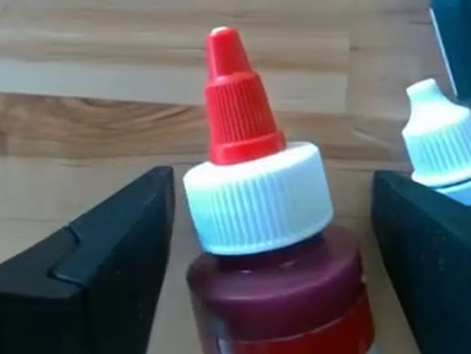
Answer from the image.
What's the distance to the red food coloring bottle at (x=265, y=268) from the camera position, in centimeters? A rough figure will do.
9 centimetres
